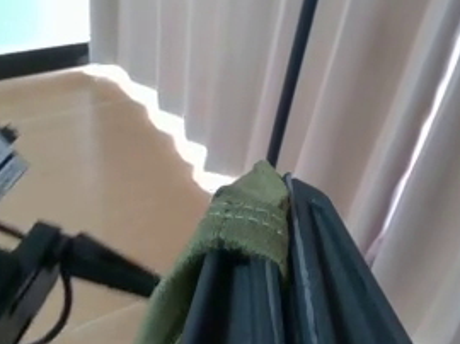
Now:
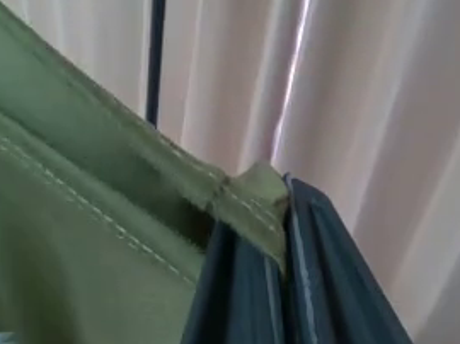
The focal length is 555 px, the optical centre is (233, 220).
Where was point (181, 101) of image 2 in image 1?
[300, 142]
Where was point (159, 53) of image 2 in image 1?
[285, 93]
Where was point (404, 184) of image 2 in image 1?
out of view
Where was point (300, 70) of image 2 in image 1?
[435, 129]
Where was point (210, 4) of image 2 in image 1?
[348, 51]
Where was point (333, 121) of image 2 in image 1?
out of view
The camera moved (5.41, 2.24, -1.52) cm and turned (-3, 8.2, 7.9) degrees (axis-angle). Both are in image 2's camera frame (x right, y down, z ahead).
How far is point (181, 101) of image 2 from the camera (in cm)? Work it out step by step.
Same point in image 1: (300, 142)
Lens distortion: small
Without the rotation = (300, 142) rotated by (3, -8.2, -7.9) degrees = (207, 110)
Disparity in x = 207 - 181 = 26 px
Pixels from centre = 207 - 233 = -26 px
Depth = (focal length · move right - pixels from centre · move ahead) / disparity = (555 · 5.41 - (-26) · (-1.52)) / 26 = (3002.55 - 39.52) / 26 = 2963.03 / 26 = 114.0 cm
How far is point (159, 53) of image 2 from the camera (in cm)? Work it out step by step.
Same point in image 1: (285, 93)
Lens distortion: small
Without the rotation = (285, 93) rotated by (3, -8.2, -7.9) degrees = (186, 62)
Disparity in x = 186 - 159 = 27 px
Pixels from centre = 186 - 233 = -47 px
Depth = (focal length · move right - pixels from centre · move ahead) / disparity = (555 · 5.41 - (-47) · (-1.52)) / 27 = (3002.55 - 71.44) / 27 = 2931.11 / 27 = 108.6 cm
